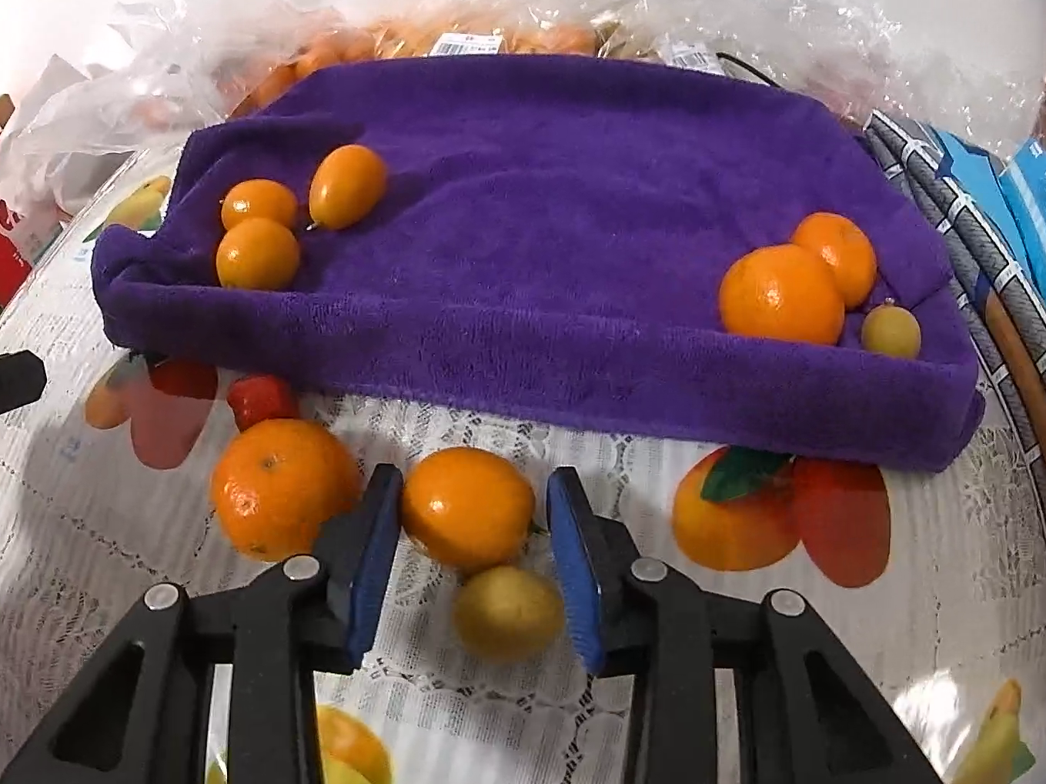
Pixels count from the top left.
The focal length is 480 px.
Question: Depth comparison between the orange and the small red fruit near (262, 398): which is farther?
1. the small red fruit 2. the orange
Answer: 1.

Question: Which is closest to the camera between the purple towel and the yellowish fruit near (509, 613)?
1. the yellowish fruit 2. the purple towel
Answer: 1.

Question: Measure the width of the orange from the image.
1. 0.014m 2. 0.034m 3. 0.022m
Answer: 2.

